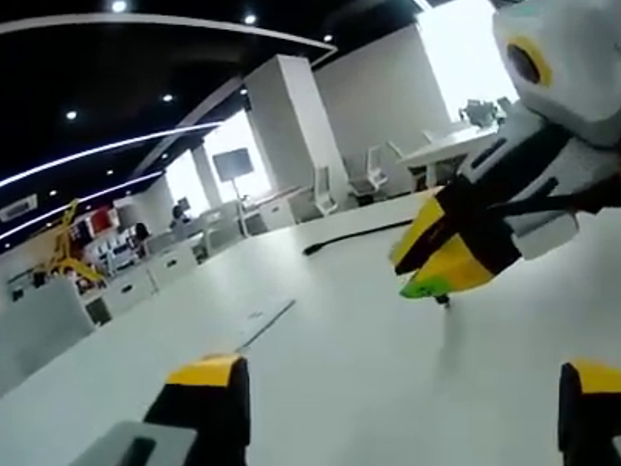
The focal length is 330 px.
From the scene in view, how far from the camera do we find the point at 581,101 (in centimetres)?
9.2

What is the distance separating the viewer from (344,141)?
552.7 cm

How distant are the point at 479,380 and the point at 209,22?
3546 mm

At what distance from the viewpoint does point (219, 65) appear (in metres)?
4.132

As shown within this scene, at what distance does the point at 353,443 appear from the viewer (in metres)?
0.144

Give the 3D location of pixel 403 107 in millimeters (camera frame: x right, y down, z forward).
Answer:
(1386, -1954, 4663)

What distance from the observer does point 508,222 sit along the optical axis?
0.451ft

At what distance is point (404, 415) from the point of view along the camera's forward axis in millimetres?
147

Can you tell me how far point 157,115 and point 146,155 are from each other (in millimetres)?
1483

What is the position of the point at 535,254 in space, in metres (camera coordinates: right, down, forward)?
(0.106, 0.012, 0.130)

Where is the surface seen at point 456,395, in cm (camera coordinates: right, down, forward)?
(6.9, 8.7, 14.3)

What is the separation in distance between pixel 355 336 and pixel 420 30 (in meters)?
5.062

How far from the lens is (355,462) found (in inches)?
5.17

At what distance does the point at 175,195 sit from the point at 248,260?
652.0 centimetres

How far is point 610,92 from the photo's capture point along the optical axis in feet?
0.261

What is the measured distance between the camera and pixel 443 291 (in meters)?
0.166

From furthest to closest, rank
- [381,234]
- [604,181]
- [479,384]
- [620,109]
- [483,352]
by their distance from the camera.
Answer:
[381,234], [483,352], [479,384], [604,181], [620,109]

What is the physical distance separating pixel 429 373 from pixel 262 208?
2944mm

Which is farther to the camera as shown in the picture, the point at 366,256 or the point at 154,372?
the point at 366,256

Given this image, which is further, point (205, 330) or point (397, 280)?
point (205, 330)

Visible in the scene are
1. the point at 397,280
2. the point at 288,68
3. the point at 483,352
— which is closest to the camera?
the point at 483,352

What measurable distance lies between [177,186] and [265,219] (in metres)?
4.350

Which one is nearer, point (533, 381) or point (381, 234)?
point (533, 381)
